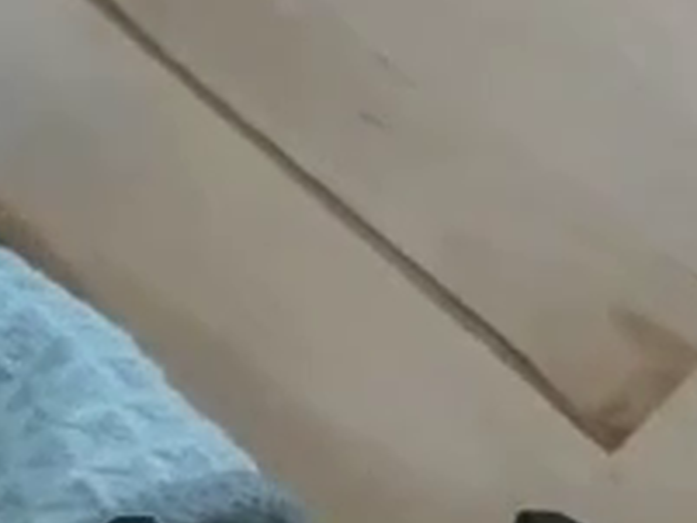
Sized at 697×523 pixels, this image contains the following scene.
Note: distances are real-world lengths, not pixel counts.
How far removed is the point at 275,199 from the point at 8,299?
0.138ft

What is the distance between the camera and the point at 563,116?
0.15 metres

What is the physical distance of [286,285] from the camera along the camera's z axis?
0.16 meters

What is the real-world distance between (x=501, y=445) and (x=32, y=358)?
6.1cm

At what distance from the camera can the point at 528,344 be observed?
0.15 metres

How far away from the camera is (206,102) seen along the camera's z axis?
0.548 ft

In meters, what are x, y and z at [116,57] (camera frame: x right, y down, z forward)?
(-0.035, -0.031, 0.172)

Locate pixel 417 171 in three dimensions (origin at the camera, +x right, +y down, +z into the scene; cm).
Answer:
(0.9, -1.2, 15.7)

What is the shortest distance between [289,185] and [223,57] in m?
0.02

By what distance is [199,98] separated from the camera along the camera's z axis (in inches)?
6.59

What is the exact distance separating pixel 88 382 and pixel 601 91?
7.6 cm

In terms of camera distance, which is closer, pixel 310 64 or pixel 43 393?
pixel 43 393

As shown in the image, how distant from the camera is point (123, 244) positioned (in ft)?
0.55

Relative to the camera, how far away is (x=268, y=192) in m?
0.16

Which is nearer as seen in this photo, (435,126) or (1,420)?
(1,420)

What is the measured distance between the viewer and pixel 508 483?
0.15m

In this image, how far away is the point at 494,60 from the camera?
0.516ft

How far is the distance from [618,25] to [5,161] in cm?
9.1

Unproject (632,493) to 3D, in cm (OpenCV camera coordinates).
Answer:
(3.5, 2.9, 14.2)
